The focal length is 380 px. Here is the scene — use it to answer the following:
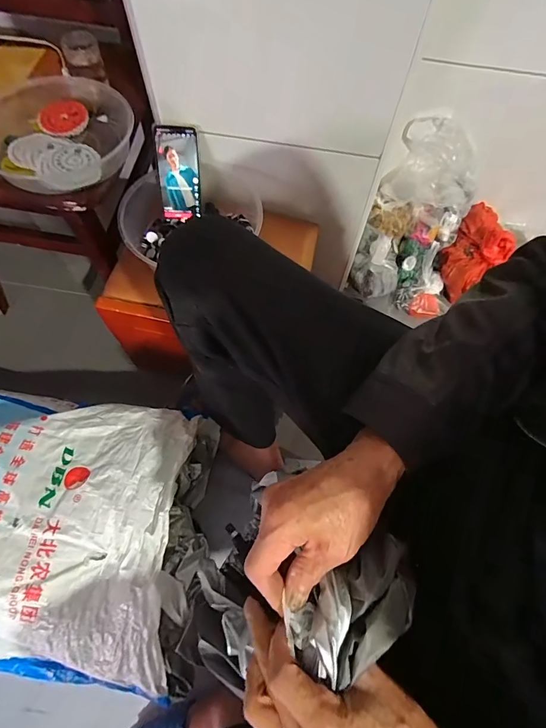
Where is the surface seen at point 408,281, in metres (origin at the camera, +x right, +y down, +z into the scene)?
(0.357, -0.216, 0.993)

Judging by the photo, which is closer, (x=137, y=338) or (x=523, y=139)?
(x=137, y=338)

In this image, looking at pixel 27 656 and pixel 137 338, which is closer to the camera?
pixel 27 656

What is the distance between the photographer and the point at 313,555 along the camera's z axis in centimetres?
27.9

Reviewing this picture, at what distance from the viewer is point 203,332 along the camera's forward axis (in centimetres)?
41.1

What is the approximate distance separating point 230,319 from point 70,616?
474 millimetres

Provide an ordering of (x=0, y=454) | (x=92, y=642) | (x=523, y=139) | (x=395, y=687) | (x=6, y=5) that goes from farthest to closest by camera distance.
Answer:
(x=523, y=139), (x=6, y=5), (x=0, y=454), (x=92, y=642), (x=395, y=687)

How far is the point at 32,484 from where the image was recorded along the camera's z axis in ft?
1.89

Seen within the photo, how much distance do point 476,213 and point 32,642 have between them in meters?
1.29

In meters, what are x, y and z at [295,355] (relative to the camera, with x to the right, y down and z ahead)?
(0.023, -0.009, 0.385)

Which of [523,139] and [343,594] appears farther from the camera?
[523,139]

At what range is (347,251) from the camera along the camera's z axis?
0.90m

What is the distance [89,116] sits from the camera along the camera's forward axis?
61.9 centimetres

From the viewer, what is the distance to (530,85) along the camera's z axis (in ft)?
2.53

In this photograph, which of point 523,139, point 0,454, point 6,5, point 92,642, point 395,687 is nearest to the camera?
point 395,687

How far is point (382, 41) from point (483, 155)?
37.3 centimetres

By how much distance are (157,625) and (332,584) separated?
37.3 centimetres

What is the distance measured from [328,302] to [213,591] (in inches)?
14.32

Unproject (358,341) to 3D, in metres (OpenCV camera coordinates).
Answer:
(0.088, -0.023, 0.385)

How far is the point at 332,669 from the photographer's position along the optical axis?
259 millimetres

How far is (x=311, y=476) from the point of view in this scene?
28.5 centimetres

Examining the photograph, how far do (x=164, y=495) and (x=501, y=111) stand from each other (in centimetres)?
104.2

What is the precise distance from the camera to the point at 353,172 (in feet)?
2.26
